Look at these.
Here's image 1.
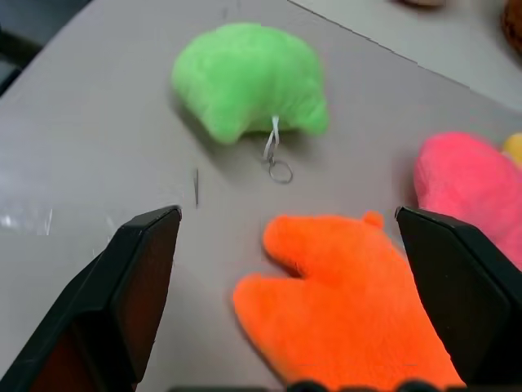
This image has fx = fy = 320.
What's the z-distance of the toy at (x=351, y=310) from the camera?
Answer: Approximately 15.0 cm
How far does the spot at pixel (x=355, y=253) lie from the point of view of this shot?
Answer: Approximately 16.0 cm
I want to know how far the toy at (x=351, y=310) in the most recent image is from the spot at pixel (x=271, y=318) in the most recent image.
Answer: Approximately 3.8 cm
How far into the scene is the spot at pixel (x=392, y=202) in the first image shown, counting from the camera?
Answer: Approximately 23.1 cm
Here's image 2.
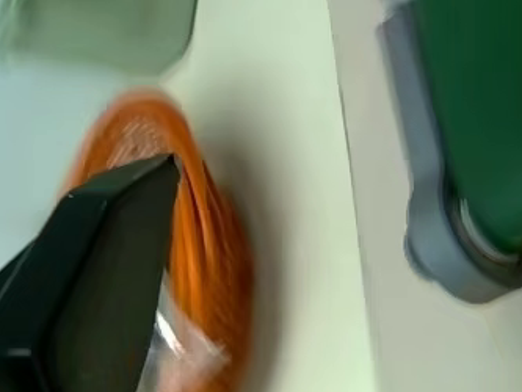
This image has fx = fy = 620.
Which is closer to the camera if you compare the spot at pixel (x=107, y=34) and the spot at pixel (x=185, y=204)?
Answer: The spot at pixel (x=185, y=204)
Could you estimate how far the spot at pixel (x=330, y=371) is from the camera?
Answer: Approximately 28.3 cm
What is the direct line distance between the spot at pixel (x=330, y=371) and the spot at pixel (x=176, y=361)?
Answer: Approximately 6.9 cm
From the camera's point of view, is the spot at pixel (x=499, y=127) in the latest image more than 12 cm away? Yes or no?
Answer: Yes
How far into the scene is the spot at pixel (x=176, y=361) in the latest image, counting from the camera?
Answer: Approximately 28.9 cm
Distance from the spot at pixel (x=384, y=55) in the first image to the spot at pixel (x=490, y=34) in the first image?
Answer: Approximately 23.2 cm
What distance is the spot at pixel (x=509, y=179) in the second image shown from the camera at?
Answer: Approximately 14.4 cm
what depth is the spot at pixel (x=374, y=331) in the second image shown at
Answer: Approximately 26.4 cm
